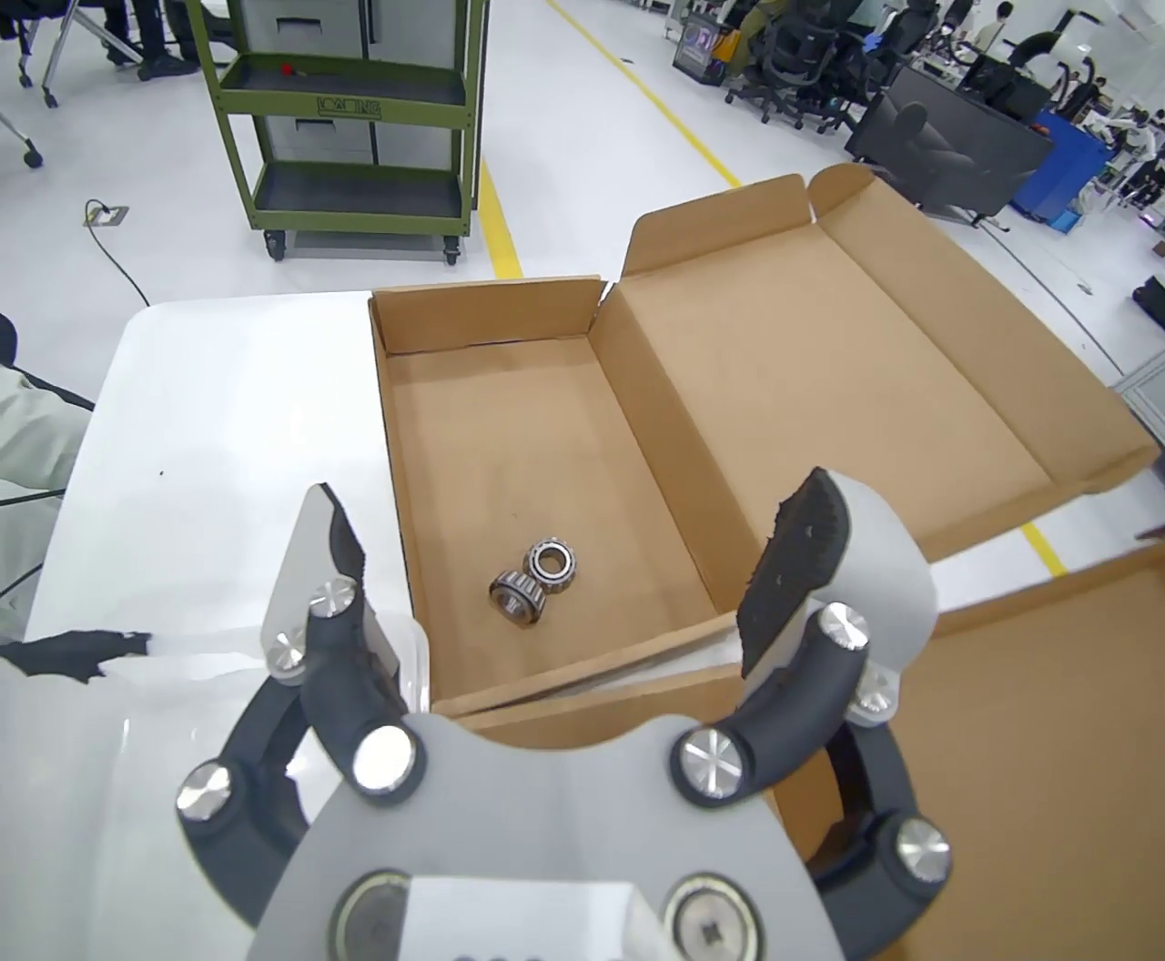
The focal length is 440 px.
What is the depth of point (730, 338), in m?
0.35
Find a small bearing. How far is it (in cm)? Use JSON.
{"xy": [552, 565], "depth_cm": 31.1}
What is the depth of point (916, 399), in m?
0.30
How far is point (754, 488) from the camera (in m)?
0.29
